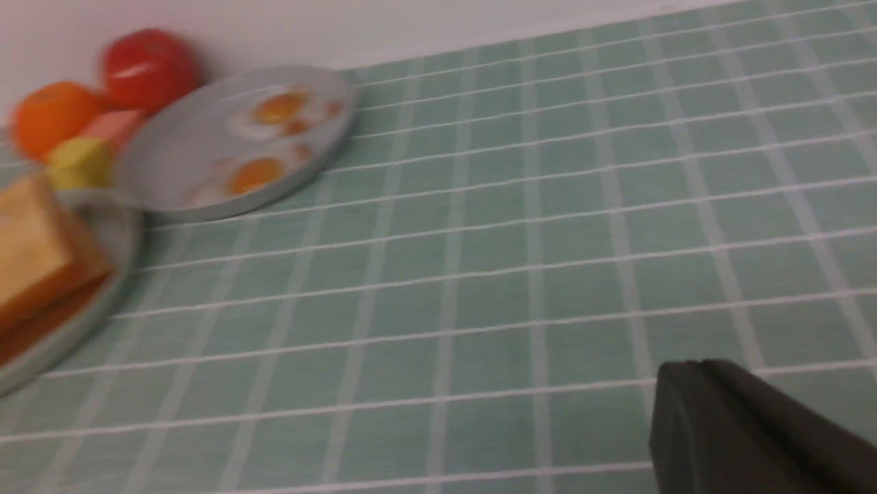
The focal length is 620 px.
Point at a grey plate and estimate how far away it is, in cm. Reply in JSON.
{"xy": [183, 141], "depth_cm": 51.6}
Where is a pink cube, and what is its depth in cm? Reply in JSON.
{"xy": [114, 127], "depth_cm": 49.6}
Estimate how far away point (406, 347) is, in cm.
32.6
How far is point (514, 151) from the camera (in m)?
0.426
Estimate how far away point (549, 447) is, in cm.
27.1
